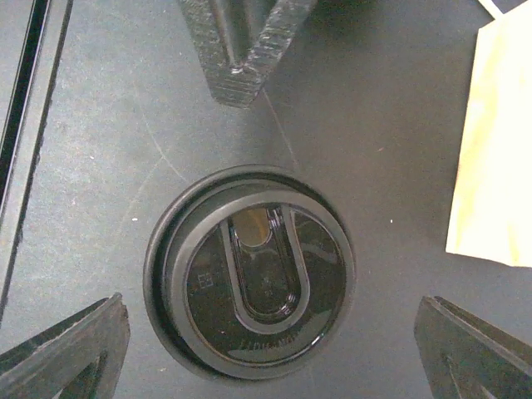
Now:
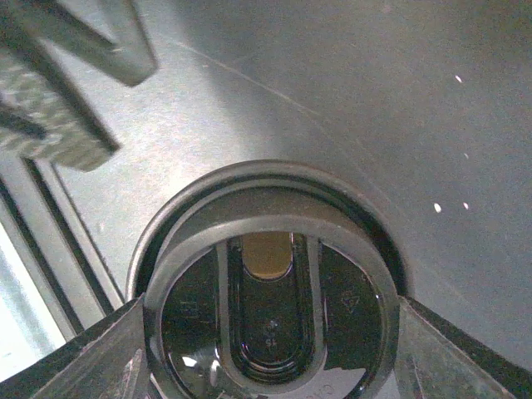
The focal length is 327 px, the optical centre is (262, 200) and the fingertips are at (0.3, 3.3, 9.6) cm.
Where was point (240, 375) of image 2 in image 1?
[253, 321]
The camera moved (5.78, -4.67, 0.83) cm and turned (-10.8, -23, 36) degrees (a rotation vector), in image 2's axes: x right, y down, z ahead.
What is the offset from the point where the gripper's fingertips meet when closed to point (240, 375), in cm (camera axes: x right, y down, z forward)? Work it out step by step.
In image 1: (253, 321)
Lens distortion: small
Without the rotation = (253, 321) rotated by (10.8, 23, -36) degrees = (440, 206)
Parallax in x = 440 − 240 = 200 px
Pixels from centre = 440 − 262 = 178 px
Depth = (focal length × move right − pixels from centre × move ahead) ÷ parallax = (327 × 5.78 − 178 × 0.83) ÷ 200 = (1890.06 − 147.74) ÷ 200 = 1742.32 ÷ 200 = 8.7 cm
Right of the camera = (x − centre x) × depth ÷ focal length = (240 − 262) × 8.7 ÷ 327 = -0.6 cm
Down from the camera = (y − centre y) × depth ÷ focal length = (375 − 200) × 8.7 ÷ 327 = 4.7 cm
From the fingertips = (right, down, depth) − fingertips = (-0.6, 4.7, 8.7) − (0.3, 3.3, 9.6) = (-0.9, 1.4, -0.9) cm
Between the fingers? yes
